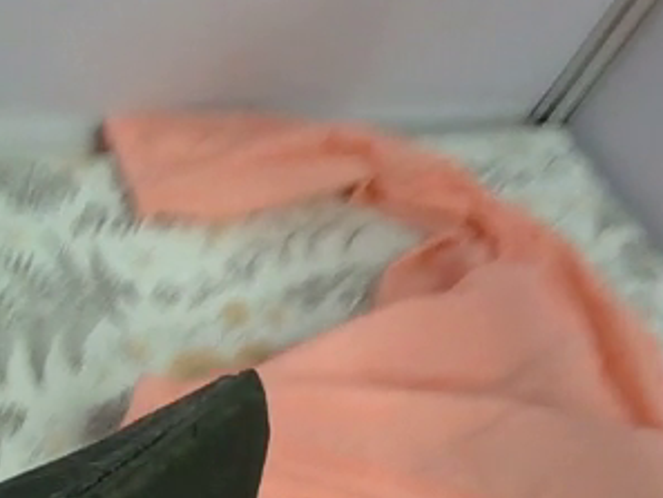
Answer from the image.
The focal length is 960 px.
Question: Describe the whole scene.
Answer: A loosely spread piece of peach-orange fabric lies on a pale surface with a grey and tan pattern. Plain greyish walls or panels meet at a corner behind it. A dark pointed gripper finger enters from the lower left, and the image is somewhat blurry.

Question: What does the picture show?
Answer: A crumpled orange-pink piece of fabric lies on a patterned surface, with a dark gripper tip at the lower left.

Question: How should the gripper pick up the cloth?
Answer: Pinch a raised fold gently and lift slowly so the fabric doesn't slip or snag.

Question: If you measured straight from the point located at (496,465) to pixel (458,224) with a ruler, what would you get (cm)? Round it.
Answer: Approximately 24 cm.

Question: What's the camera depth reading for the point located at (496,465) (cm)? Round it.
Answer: The point located at (496,465) sits about 59 cm away.

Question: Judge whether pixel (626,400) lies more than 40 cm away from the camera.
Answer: yes

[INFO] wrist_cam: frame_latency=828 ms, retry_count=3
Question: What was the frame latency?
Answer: 828 ms

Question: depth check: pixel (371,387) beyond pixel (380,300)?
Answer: no

